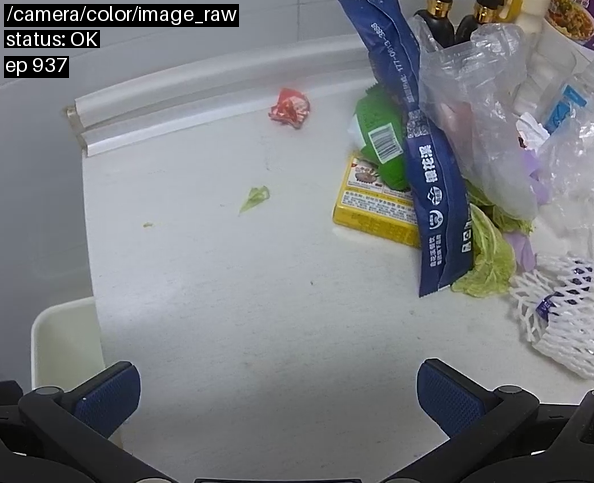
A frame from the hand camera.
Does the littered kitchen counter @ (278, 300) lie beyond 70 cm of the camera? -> No
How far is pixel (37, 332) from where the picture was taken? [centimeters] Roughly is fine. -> 57
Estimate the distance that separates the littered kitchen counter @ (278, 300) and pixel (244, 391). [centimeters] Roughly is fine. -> 8
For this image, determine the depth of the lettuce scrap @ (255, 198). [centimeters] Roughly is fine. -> 39
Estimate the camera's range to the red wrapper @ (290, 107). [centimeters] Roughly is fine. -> 43
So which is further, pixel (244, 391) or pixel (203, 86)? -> pixel (203, 86)
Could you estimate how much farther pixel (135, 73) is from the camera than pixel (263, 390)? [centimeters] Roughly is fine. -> 8
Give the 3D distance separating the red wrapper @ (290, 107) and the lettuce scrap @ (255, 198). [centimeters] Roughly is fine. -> 11
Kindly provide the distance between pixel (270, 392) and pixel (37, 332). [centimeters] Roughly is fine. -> 48
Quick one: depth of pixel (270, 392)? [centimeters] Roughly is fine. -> 30
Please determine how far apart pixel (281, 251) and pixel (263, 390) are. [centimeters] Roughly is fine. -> 12
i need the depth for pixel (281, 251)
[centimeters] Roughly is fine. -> 36
